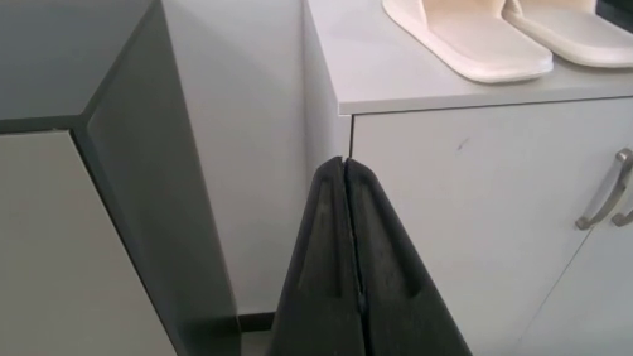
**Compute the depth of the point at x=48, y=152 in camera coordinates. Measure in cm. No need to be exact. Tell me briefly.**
Roughly 38 cm from the viewpoint.

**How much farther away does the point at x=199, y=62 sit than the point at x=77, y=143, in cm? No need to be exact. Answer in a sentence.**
That's about 26 cm.

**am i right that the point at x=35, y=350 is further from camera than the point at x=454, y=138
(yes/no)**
yes

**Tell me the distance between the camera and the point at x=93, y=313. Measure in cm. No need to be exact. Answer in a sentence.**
It's 53 cm away.

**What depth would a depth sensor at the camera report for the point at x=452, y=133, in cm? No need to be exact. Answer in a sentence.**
It's about 46 cm away.

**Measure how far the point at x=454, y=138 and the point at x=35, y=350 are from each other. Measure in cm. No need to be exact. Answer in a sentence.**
They're about 61 cm apart.

